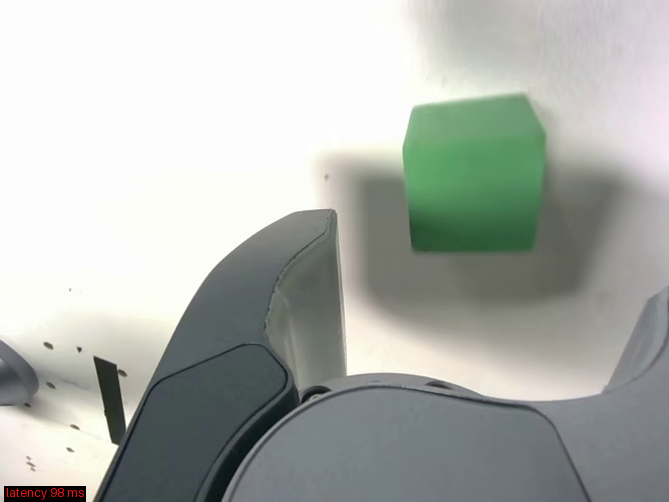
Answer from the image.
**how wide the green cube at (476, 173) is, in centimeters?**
Just about 3.9 centimetres.

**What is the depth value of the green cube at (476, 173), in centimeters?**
I'd estimate 11.9 centimetres.

